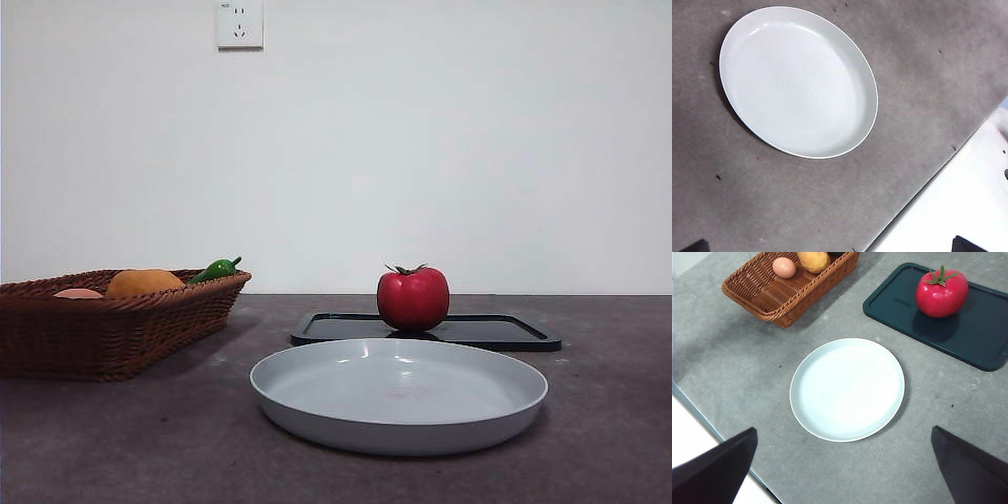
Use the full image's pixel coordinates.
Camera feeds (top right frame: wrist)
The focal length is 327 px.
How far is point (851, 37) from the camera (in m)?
0.439
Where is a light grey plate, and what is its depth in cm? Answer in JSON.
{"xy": [798, 81], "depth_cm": 37.8}
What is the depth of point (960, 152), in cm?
46.6
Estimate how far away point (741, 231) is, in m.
0.305
